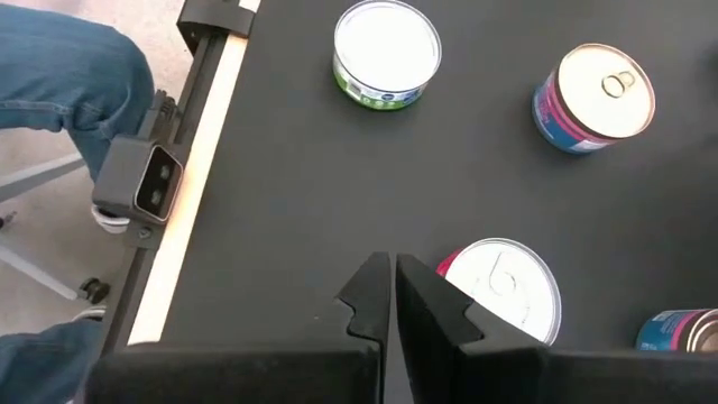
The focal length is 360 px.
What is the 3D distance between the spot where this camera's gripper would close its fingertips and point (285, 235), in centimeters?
17.0

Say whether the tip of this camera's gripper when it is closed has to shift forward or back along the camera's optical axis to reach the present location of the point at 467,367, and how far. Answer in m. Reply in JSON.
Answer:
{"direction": "back", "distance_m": 0.055}

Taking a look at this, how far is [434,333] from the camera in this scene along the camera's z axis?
0.069 metres

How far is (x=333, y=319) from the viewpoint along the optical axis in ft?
0.214

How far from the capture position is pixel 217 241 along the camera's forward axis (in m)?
0.258

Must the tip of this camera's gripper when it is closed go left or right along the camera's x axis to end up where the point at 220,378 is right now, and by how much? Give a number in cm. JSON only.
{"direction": "left", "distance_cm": 2.4}

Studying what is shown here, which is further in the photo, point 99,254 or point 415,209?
point 99,254

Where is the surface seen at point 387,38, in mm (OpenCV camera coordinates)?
(21, -130, 284)

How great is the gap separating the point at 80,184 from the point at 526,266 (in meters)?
1.196

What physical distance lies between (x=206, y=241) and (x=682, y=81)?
0.470 meters

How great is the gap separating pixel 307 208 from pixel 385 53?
0.439 ft

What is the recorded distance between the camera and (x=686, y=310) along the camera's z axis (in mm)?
272

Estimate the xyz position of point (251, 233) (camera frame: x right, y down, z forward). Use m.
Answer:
(-0.079, 0.021, 0.263)

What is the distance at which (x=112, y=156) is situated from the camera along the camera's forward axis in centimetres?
21.1

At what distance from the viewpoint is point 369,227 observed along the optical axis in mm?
277

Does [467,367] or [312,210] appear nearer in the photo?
[467,367]

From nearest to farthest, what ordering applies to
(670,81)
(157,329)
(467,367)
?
(467,367) < (157,329) < (670,81)

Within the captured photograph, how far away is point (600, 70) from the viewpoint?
0.975 ft

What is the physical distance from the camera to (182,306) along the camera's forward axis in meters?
0.244

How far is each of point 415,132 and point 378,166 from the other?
1.76 inches

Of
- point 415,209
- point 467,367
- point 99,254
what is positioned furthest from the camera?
point 99,254

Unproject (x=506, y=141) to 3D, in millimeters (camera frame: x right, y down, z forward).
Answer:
(127, -54, 314)

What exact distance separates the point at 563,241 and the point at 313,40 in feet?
0.885

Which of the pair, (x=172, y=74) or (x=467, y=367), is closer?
(x=467, y=367)

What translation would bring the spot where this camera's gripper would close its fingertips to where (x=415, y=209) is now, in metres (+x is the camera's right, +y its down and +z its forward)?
(0.033, -0.015, 0.177)

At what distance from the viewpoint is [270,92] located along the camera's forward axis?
0.293m

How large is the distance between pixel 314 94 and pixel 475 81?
0.144 m
